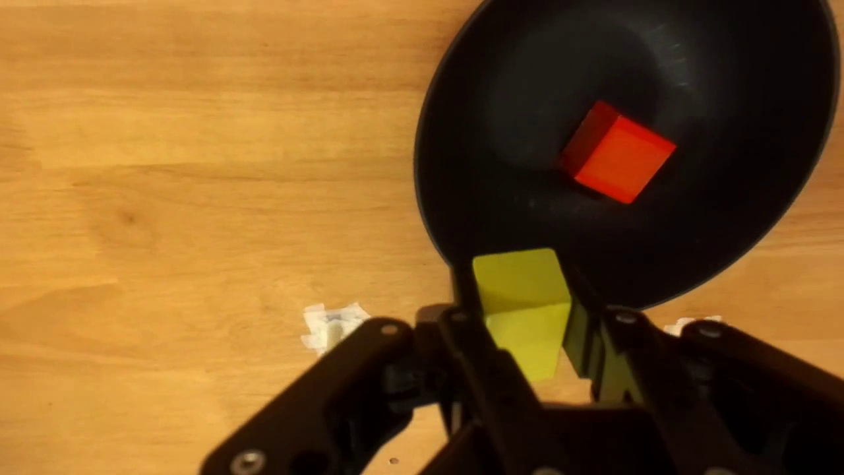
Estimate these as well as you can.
1. Tapping the orange cube at pixel [614, 157] on its left edge sends it which way, away from the centre or toward the centre of the image?
Options: toward the centre | away from the centre
away from the centre
2. A card covers exactly one half of the image, left or right. Which half must it be if the part of the black bowl at pixel [716, 70] is hidden?
Options: left | right
right
